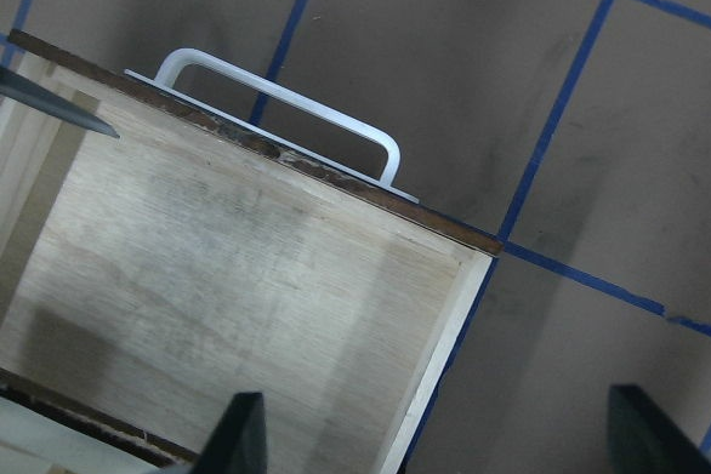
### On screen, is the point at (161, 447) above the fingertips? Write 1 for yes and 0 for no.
0

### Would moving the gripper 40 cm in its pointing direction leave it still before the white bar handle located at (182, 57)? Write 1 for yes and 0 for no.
0

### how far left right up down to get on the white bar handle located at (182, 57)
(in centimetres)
15 cm left, then 12 cm up

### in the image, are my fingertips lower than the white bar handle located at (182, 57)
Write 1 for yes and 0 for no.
1

